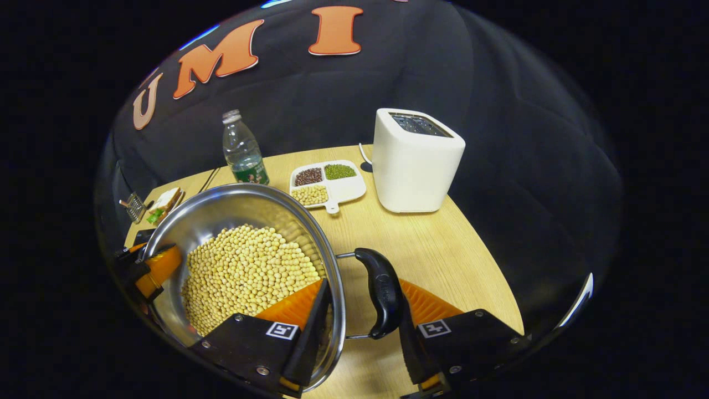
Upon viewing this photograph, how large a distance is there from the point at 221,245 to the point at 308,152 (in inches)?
17.07

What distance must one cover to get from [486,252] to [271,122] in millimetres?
697

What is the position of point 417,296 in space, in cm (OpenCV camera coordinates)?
(4.3, 7.3, 10.2)

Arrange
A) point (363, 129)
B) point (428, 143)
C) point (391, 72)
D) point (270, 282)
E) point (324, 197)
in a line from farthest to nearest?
point (363, 129) → point (391, 72) → point (324, 197) → point (428, 143) → point (270, 282)

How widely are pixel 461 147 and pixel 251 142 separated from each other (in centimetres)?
32.5

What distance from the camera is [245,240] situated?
7.87 inches

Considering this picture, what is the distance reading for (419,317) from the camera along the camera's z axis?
7.6cm

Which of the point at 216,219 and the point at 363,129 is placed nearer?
the point at 216,219

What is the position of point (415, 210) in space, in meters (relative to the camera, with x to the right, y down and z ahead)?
(0.105, 0.014, 0.298)

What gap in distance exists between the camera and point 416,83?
45.5 cm

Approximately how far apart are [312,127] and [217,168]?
381 mm

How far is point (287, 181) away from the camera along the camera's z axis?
40.5 centimetres

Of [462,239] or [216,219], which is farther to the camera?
[462,239]

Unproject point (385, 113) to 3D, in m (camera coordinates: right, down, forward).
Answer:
(0.061, -0.206, 0.310)

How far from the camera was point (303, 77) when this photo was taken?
1.314 feet

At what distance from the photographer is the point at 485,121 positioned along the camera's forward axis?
455 mm

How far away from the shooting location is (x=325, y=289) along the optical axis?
0.115 meters

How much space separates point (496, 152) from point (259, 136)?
0.858m

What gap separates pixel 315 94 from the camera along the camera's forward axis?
458mm

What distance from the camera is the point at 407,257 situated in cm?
24.6

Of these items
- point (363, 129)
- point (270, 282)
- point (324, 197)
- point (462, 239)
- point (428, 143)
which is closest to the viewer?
point (270, 282)

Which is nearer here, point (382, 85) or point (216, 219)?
point (216, 219)

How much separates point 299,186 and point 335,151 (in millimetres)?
240
